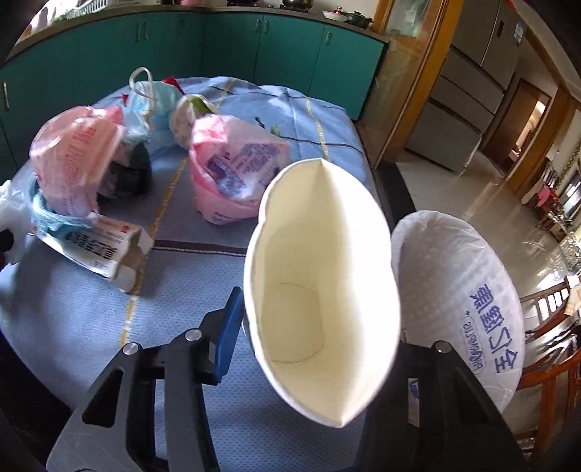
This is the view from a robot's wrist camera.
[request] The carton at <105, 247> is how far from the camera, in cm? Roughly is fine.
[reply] approximately 10 cm
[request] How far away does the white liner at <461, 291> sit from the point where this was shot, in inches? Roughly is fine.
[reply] approximately 12 in
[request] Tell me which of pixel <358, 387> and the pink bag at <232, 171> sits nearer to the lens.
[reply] pixel <358, 387>
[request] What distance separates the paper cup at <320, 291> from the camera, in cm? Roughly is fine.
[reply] approximately 13 cm
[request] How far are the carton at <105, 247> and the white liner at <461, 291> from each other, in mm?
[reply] approximately 463 mm
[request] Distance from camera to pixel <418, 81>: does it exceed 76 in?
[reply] no
